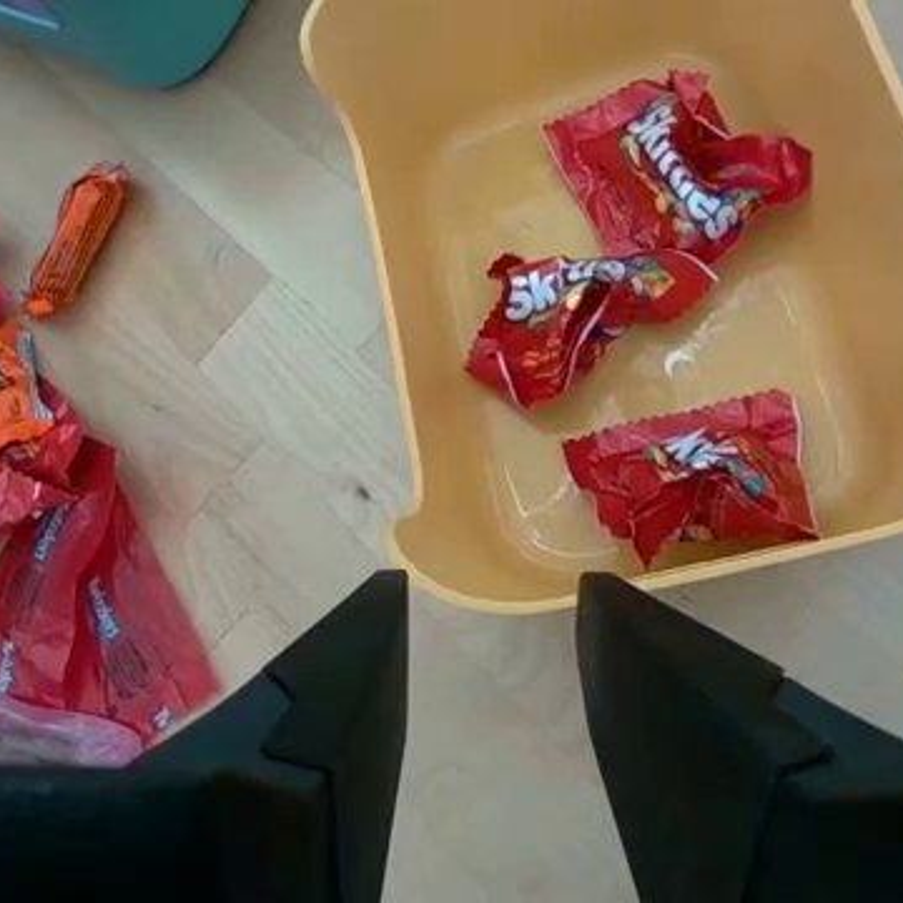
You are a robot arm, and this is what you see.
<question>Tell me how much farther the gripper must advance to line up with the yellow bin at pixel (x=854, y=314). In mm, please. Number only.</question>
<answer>139</answer>
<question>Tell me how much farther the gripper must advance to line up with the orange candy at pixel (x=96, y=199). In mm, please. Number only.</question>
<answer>261</answer>
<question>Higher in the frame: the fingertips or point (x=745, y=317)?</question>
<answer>point (x=745, y=317)</answer>
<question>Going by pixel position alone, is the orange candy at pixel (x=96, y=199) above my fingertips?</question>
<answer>yes</answer>
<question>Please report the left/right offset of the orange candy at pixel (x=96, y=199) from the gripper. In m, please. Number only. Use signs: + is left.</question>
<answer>+0.149</answer>
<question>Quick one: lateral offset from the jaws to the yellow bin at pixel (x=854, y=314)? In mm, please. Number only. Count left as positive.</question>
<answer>-116</answer>
